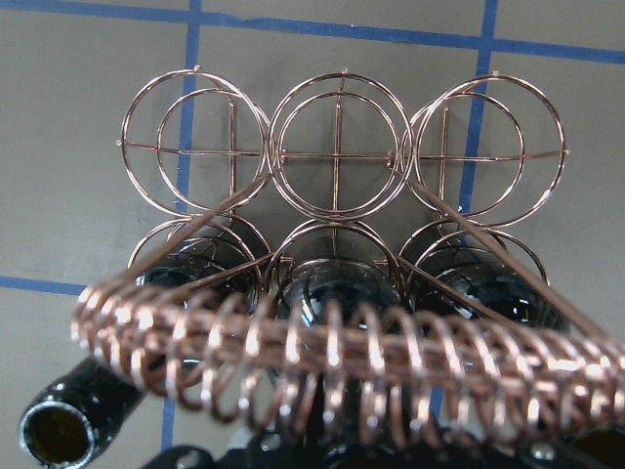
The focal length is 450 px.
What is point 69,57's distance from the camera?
0.375 m

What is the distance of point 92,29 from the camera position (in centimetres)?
37.1

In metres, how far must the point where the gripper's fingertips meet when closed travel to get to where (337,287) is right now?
0.053

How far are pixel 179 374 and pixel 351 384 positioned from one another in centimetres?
6.3

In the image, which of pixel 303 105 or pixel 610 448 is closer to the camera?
pixel 610 448

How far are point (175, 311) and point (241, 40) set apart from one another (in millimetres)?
286

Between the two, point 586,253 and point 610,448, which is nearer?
point 610,448

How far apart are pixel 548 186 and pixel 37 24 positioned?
444mm

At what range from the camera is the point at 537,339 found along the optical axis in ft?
0.397

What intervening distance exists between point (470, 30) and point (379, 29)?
72 mm

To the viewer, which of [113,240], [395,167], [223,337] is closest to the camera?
[223,337]

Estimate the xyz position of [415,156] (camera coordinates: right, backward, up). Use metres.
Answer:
(0.078, -0.363, 0.060)

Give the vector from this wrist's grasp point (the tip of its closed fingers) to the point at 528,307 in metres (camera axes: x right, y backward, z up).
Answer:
(0.087, -0.051, 0.025)

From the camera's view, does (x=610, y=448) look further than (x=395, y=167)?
No

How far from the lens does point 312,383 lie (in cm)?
13.4

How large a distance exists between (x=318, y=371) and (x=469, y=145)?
302mm

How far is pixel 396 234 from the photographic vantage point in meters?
0.379

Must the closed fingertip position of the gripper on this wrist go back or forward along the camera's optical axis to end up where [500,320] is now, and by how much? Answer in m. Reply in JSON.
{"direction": "forward", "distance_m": 0.048}

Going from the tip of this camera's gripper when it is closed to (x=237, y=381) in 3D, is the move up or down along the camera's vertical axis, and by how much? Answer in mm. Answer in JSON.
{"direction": "down", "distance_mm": 75}

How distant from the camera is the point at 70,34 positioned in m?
0.372

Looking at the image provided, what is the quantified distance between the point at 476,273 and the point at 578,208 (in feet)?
0.655

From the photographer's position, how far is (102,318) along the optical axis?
0.515ft

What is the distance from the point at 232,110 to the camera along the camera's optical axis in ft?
1.224

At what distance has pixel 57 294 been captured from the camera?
403 millimetres

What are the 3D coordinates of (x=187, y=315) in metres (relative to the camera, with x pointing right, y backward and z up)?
(-0.041, -0.141, -0.026)

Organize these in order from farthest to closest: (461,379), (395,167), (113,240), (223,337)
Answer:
(113,240) → (395,167) → (223,337) → (461,379)

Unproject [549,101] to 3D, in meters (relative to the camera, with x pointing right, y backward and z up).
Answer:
(0.185, -0.360, 0.104)
